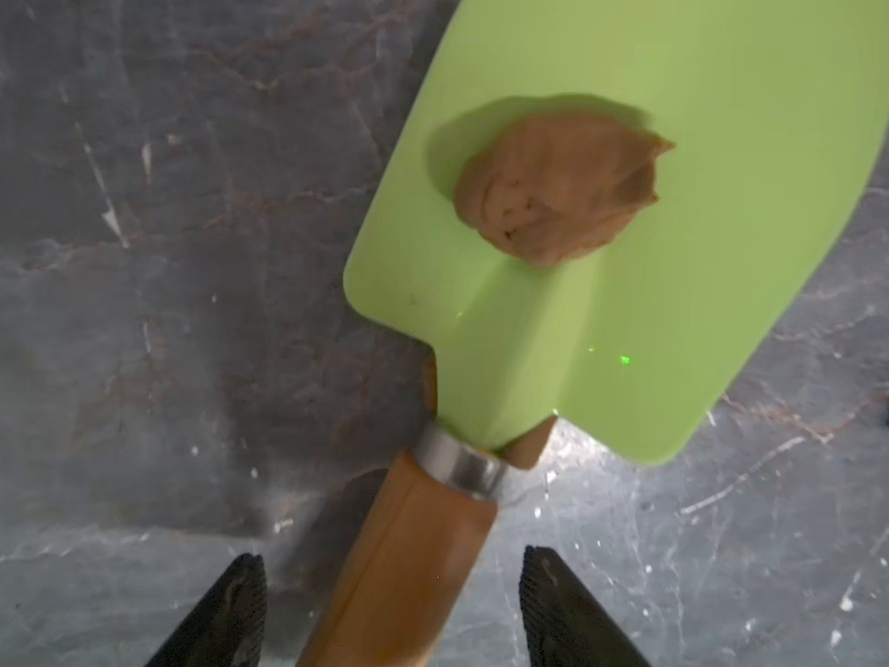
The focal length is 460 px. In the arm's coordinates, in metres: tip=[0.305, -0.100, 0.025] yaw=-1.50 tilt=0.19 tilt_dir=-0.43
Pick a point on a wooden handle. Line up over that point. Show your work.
Wooden handle: pixel (400, 606)
Spot straight below the gripper: (394, 583)
Error right in the picture ≈ 0.000 m
Error up in the picture ≈ 0.006 m, ignoring height (the point only appears below the landing spot because of the viewpoint)
Picture right, in the arm's axes = (cos(yaw), sin(yaw)) = (cos(-1.50), sin(-1.50)) = (0.071, -0.997)
Picture up, in the arm's axes = (-sin(yaw), cos(yaw)) = (0.997, 0.071)
Move = error right × picture right + error up × picture up = 0.000 × (0.071, -0.997) + 0.006 × (0.997, 0.071) = (0.006, 0.000) m
Target = tip + move = (0.305, -0.100) + (0.006, 0.000) = (0.311, -0.100) m
Distance to move = √(0.006² + 0.000²) = 0.006 m
Already lined up (within 0.02 m)? 0.006 < 0.02, so yes
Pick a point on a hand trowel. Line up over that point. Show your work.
Hand trowel: pixel (750, 166)
Spot straight below the gripper: (394, 583)
Error right in the picture ≈ 0.065 m
Error up in the picture ≈ 0.078 m
Picture right, in the arm's axes = (cos(yaw), sin(yaw)) = (cos(-1.50), sin(-1.50)) = (0.071, -0.997)
Picture up, in the arm's axes = (-sin(yaw), cos(yaw)) = (0.997, 0.071)
Move = error right × picture right + error up × picture up = 0.065 × (0.071, -0.997) + 0.078 × (0.997, 0.071) = (0.082, -0.059) m
Target = tip + move = (0.305, -0.100) + (0.082, -0.059) = (0.387, -0.159) m
Distance to move = √(0.082² + (-0.059)²) = 0.101 m
Already lined up (within 0.02 m)? 0.101 ≥ 0.02, so no
